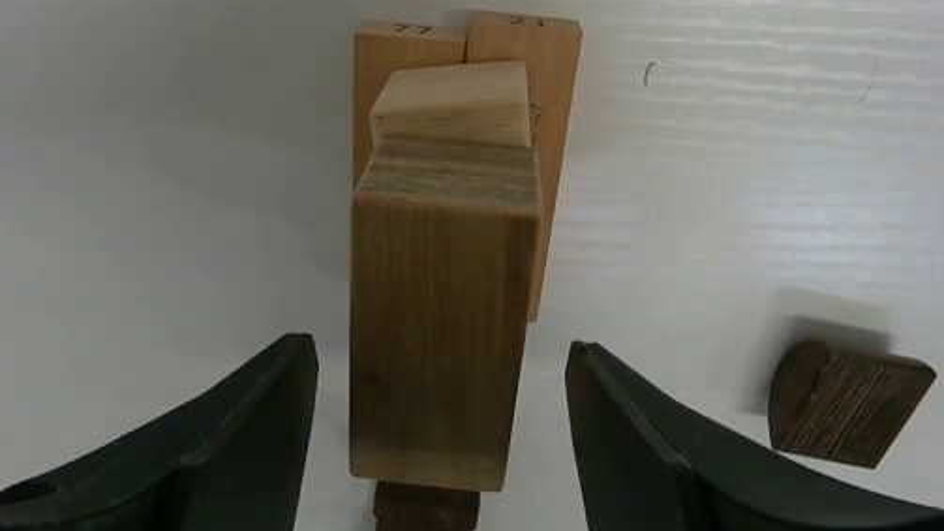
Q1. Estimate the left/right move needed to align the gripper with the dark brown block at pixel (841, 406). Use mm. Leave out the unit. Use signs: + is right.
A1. 106

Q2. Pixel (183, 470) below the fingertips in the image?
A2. yes

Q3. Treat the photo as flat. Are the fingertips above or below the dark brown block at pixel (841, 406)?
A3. above

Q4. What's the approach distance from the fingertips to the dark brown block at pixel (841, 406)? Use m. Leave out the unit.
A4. 0.012

